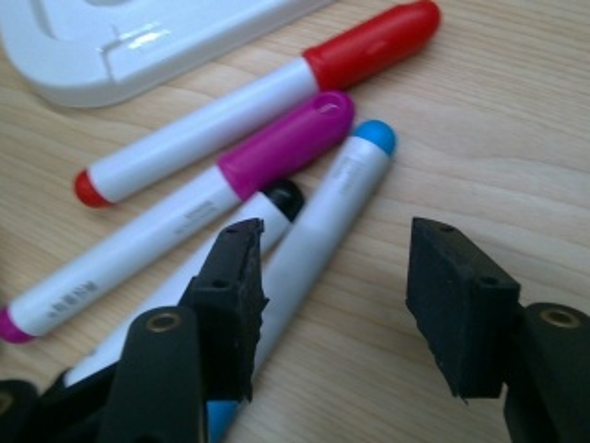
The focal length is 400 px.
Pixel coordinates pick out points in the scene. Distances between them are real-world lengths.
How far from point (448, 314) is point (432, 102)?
8.6cm

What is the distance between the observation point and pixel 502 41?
137 mm

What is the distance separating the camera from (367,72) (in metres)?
0.13

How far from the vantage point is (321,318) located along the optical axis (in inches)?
4.96

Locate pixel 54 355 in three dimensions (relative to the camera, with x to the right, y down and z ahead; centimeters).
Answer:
(-8.3, 4.6, 13.8)

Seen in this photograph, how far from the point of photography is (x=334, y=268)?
0.423ft

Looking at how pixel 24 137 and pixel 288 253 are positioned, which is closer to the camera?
pixel 288 253

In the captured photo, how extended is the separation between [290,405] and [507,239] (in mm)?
84

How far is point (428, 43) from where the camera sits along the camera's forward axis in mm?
142

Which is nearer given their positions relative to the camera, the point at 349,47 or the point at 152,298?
the point at 152,298

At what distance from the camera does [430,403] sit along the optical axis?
0.377 ft

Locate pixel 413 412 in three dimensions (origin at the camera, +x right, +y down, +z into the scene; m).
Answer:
(0.035, 0.055, 0.115)

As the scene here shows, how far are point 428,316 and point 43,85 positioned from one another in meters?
0.16

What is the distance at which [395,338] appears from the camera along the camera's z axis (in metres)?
0.12

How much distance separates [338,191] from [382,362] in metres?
0.05

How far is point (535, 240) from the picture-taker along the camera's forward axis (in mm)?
120

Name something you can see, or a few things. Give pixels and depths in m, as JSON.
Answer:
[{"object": "blue marker", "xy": [327, 231], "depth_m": 0.119}, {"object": "red marker", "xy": [253, 115], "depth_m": 0.135}, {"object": "white lid", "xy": [142, 41], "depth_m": 0.153}, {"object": "tabletop", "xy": [557, 120], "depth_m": 0.128}, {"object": "purple marker", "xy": [188, 216], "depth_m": 0.129}, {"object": "black-tipped marker", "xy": [281, 198], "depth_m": 0.125}]

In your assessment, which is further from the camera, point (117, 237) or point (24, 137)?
point (24, 137)
